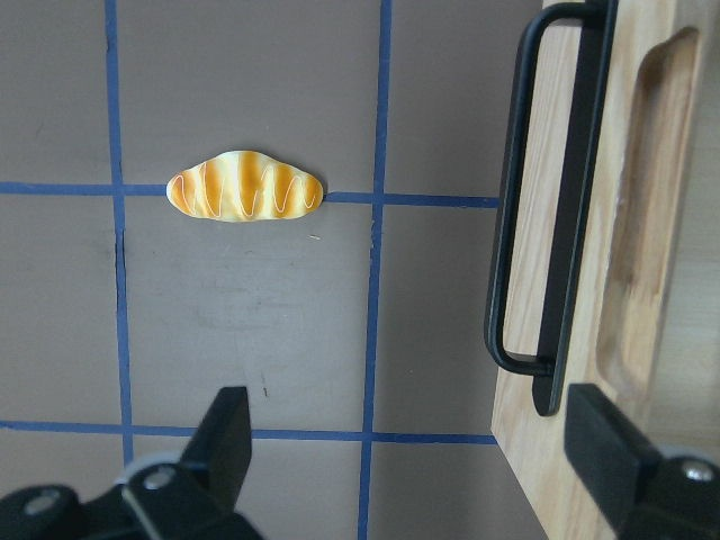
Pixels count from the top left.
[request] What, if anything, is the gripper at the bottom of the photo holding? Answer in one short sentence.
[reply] The gripper is not holding anything.
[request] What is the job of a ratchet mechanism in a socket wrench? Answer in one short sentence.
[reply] It lets the wrench turn a fastener in one direction while the handle swings back freely in the other.
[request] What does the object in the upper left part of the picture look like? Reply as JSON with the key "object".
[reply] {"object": "croissant or bread roll"}
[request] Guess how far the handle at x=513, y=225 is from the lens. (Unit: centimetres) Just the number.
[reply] 25.7
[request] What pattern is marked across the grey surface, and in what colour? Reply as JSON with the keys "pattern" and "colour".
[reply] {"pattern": "grid of lines", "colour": "blue"}
